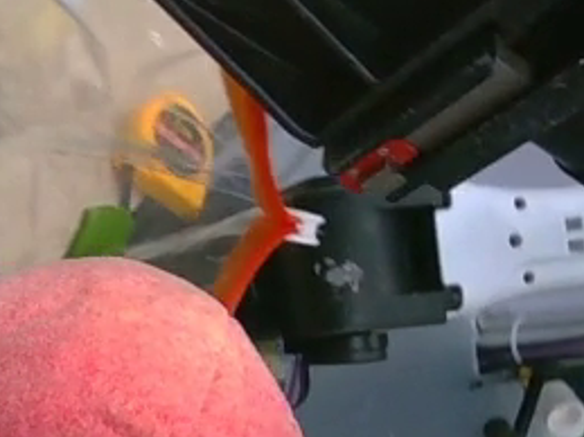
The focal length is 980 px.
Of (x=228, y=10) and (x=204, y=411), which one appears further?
(x=228, y=10)

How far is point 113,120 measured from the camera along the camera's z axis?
52.6cm

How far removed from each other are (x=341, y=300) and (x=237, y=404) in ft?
1.026

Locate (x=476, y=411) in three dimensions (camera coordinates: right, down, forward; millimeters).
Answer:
(144, 155, 803)

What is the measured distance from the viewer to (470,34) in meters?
0.205

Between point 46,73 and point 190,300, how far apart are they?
383 mm

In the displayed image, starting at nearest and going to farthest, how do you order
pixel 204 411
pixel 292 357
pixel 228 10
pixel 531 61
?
1. pixel 204 411
2. pixel 531 61
3. pixel 228 10
4. pixel 292 357

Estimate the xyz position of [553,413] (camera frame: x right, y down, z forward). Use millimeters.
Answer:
(216, 166, 858)

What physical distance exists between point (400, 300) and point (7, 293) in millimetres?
326

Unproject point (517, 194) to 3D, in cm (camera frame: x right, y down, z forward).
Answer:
(9.8, -0.9, 46.5)

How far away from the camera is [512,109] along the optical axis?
0.687 feet

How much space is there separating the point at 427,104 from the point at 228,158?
36.3 cm

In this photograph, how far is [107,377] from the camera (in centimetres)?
11.8

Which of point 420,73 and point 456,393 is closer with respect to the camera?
point 420,73

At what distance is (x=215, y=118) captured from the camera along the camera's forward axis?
59.6 cm

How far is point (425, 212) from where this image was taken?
447mm

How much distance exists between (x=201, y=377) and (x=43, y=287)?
2.5 cm

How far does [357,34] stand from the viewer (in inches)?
8.55

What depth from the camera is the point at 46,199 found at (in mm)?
478

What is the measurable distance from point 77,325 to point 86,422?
0.014 m

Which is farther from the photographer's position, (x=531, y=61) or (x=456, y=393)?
(x=456, y=393)

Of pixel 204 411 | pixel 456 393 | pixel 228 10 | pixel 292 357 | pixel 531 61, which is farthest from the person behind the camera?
pixel 456 393

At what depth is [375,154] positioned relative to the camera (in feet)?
0.757
